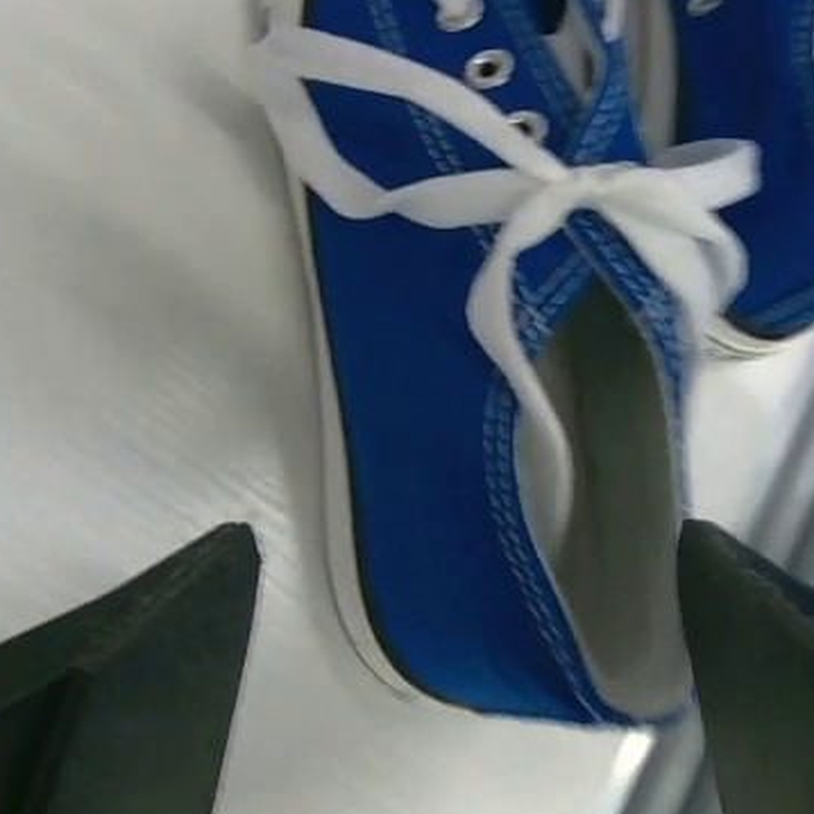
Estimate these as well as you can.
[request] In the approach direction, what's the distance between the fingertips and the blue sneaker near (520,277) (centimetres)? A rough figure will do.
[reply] 4
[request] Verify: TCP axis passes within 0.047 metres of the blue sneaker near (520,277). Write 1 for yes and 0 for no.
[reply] 1
